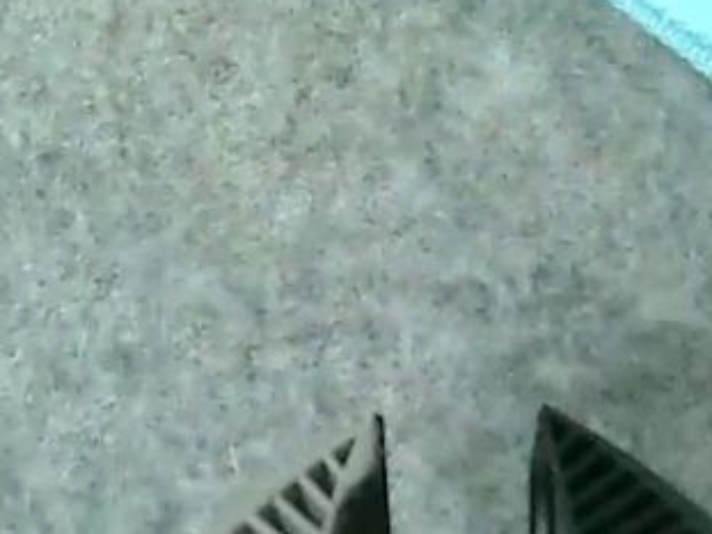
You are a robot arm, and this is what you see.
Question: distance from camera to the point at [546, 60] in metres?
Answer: 0.147 meters

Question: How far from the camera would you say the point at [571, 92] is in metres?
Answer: 0.145 meters

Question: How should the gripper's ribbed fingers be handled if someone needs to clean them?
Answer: Gently, with the robot powered off

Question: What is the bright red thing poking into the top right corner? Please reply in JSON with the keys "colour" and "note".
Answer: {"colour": "light blue", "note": "The thing in the top right corner is light blue, not red, and too little of it shows to say what it is."}

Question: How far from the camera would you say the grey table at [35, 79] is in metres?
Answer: 0.177 meters

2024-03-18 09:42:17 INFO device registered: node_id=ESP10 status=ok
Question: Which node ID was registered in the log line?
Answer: ESP10

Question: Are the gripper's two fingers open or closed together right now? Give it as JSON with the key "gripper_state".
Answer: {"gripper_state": "open"}

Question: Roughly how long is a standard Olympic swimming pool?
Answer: 50 metres

